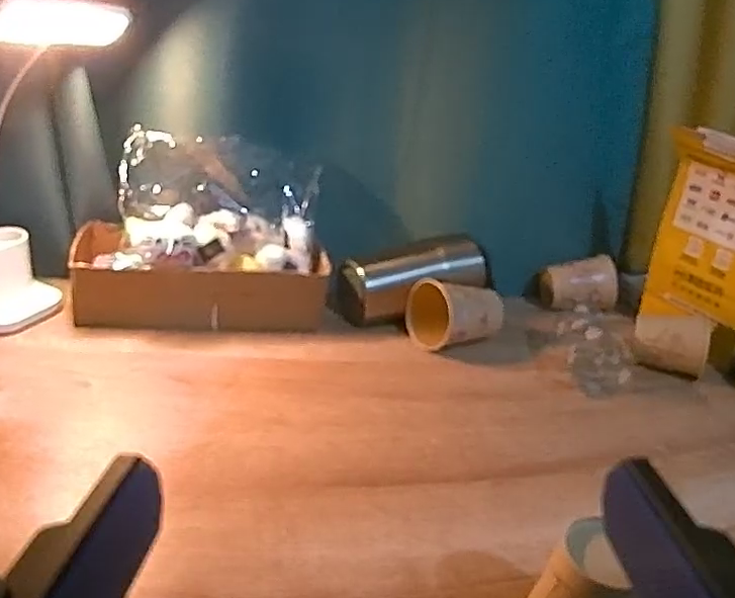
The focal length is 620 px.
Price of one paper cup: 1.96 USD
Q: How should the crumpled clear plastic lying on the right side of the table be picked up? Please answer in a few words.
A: Pinch it gently.
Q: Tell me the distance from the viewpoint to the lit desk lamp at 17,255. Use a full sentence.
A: The lit desk lamp at 17,255 lies at roughly 570 mm from the camera.
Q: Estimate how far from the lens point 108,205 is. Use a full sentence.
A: In this image, the depth of point 108,205 is roughly 632 mm.
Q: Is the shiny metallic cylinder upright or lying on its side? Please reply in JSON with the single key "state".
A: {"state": "lying on its side"}
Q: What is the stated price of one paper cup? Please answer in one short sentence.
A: The stated price of one paper cup is 1.96 USD.
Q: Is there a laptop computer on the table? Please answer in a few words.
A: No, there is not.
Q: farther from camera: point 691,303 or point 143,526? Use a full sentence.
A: Of point 691,303 and point 143,526, the more remote from the camera is point 691,303.
